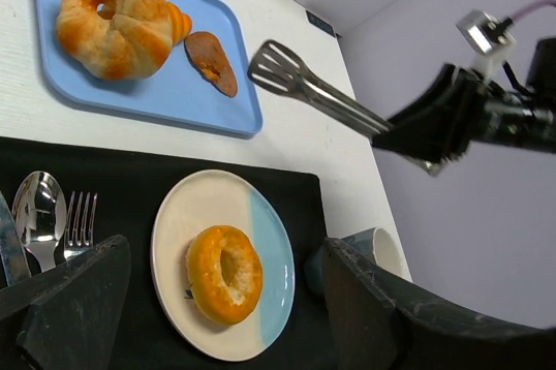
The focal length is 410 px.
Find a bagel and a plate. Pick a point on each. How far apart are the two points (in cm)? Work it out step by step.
Bagel: at (223, 268), depth ~ 41.1 cm
Plate: at (208, 198), depth ~ 45.9 cm
Gap in the image plane ~ 7.3 cm
Depth gap = 45.9 - 41.1 = 4.8 cm
Distance = sqrt(gap in the image plane**2 + depth gap**2) = sqrt(7.3**2 + 4.8**2) = 8.7 cm
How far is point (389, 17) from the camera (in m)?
0.91
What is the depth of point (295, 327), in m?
0.50
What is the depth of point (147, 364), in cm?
35.3
